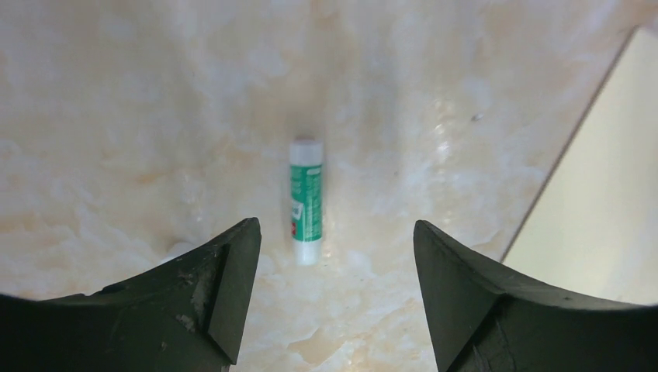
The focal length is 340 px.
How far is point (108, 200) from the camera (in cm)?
20.7
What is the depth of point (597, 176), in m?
0.233
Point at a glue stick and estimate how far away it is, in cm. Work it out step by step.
Position in the image: (305, 147)
Edge pixels: (306, 139), (306, 265)
Size in pixels = 265 - 139 = 126 px
Physical size ~ 8.1 cm
Depth = focal length * physical size / size in pixels = 340 * 8.1 / 126 = 21.9 cm
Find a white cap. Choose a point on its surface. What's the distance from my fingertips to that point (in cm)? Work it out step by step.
Where the fingertips would meet: pixel (334, 229), depth ~ 14.9 cm
White cap: pixel (307, 249), depth ~ 21.1 cm
Forward = object depth - fingertip depth = 21.1 - 14.9 = 6.2 cm
Right of the fingertips ~ -1.7 cm
Down from the fingertips ~ 2.1 cm
Total distance = sqrt(forward**2 + right**2 + down**2) = sqrt(6.2**2 + (-1.7)**2 + 2.1**2) = 6.8 cm
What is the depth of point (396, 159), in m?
0.216
